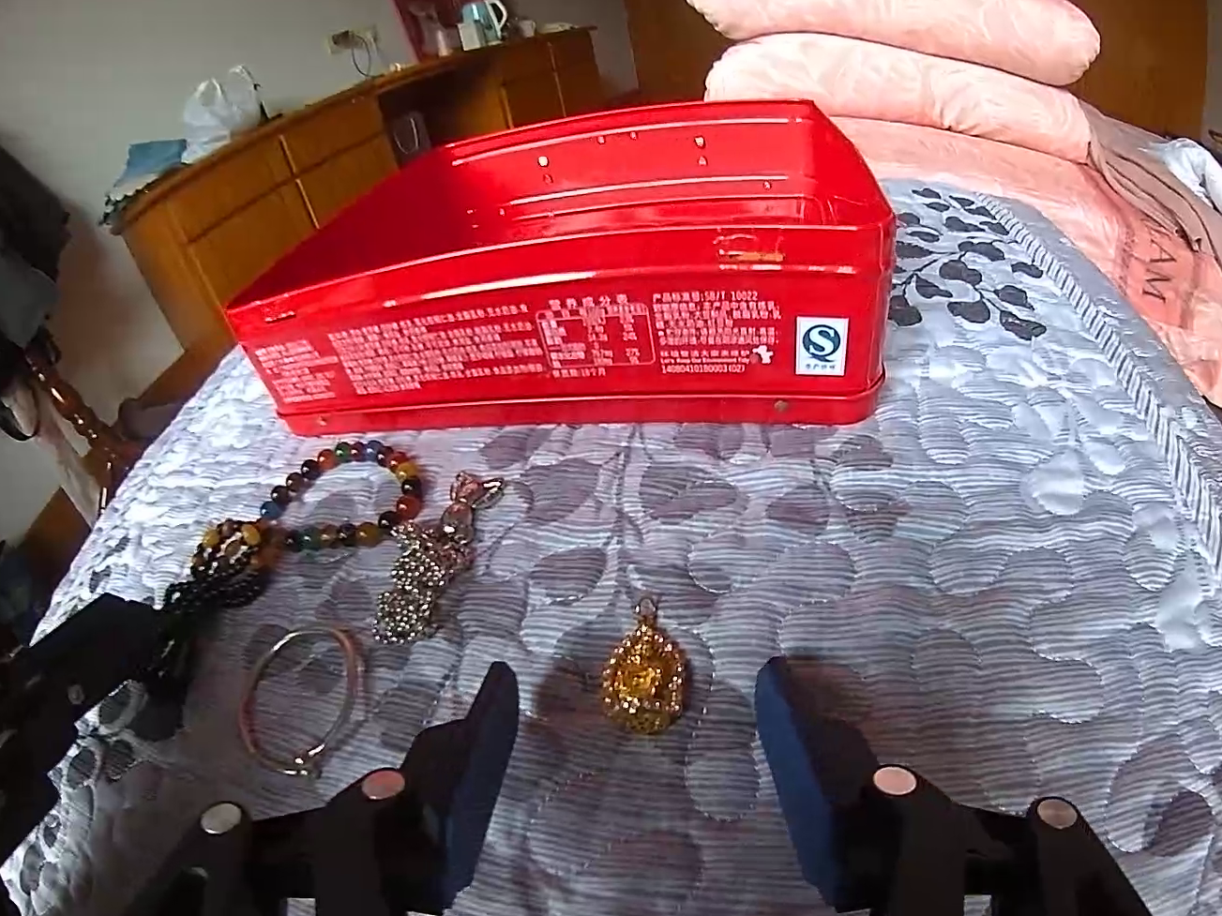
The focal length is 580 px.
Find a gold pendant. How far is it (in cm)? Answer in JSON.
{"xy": [644, 670], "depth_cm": 13.0}
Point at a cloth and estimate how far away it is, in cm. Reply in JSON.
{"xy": [852, 78], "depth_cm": 63.0}
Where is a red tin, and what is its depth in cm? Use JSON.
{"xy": [696, 260], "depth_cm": 14.3}
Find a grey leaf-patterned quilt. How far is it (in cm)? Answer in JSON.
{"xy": [1035, 573], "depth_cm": 13.0}
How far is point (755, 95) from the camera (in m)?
0.721
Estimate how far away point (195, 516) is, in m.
0.206
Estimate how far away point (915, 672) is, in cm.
12.1
